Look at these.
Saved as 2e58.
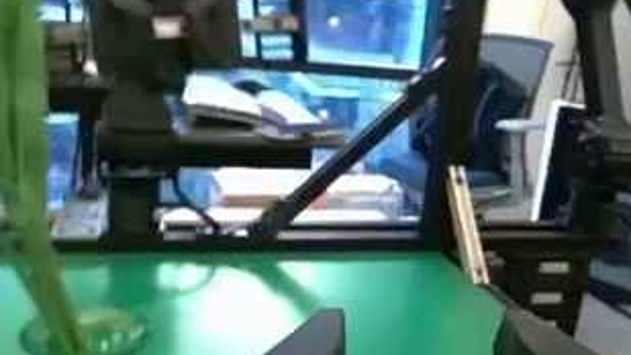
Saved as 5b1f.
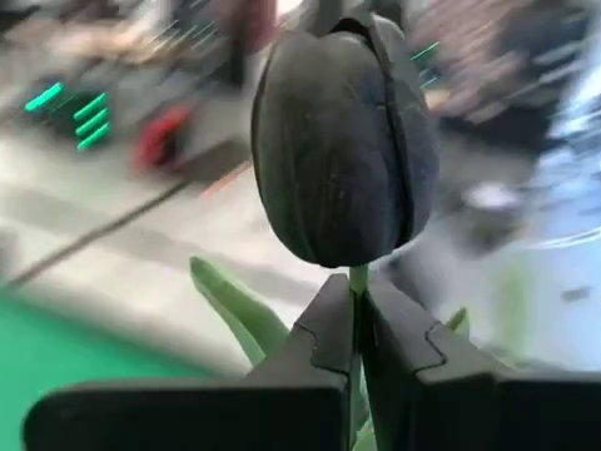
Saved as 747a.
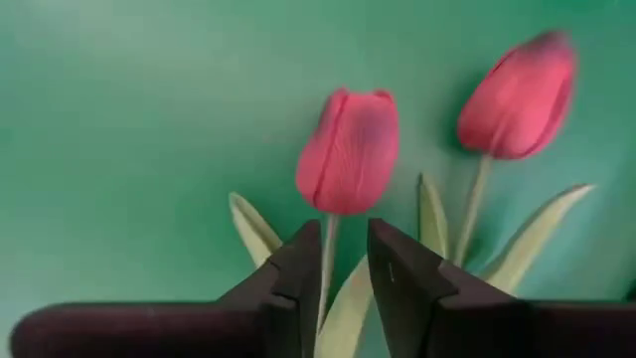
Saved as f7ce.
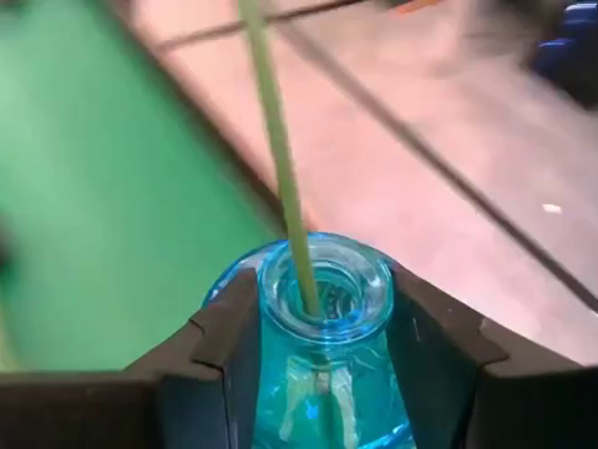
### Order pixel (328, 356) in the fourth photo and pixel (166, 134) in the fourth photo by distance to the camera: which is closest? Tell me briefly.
That's pixel (328, 356) in the fourth photo.

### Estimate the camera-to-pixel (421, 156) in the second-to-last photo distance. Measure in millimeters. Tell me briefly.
About 140 mm from the camera.

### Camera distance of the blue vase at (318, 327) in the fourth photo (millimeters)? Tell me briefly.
94 mm.

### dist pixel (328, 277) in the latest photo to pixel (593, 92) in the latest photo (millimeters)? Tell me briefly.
About 2755 mm, straight-line.

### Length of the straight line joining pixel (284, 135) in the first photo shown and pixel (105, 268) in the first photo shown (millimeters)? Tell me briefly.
It's about 522 mm.

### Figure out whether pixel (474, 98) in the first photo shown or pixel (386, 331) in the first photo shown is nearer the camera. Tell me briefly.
The closer one is pixel (386, 331) in the first photo shown.

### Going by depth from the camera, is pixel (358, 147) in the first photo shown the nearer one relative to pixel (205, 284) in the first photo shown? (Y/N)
N

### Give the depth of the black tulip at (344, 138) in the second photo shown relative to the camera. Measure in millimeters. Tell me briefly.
Roughly 78 mm from the viewpoint.

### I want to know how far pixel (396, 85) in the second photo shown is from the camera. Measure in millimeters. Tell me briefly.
I'd estimate 79 mm.

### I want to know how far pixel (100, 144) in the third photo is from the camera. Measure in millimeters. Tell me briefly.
I'd say 130 mm.

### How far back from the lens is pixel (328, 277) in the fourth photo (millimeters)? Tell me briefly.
104 mm or so.

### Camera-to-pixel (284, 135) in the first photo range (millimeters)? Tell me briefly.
That's 1151 mm.

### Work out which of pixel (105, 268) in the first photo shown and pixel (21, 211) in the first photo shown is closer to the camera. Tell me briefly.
Pixel (21, 211) in the first photo shown, I think.

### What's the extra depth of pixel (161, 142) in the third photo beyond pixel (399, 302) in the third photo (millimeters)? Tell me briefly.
By about 50 mm.

